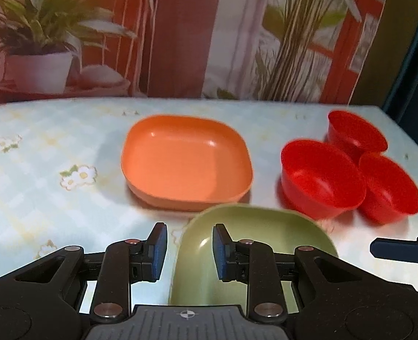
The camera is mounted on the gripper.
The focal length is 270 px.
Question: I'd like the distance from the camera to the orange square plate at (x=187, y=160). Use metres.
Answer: Roughly 0.345 m.

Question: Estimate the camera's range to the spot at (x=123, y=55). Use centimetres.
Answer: Roughly 46.1 cm.

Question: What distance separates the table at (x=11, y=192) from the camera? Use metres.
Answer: Roughly 0.254 m.

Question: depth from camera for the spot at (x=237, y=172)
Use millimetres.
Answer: Roughly 332 mm.

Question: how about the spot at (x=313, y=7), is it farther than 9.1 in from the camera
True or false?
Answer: True.

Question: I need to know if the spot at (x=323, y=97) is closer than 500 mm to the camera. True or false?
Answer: False.

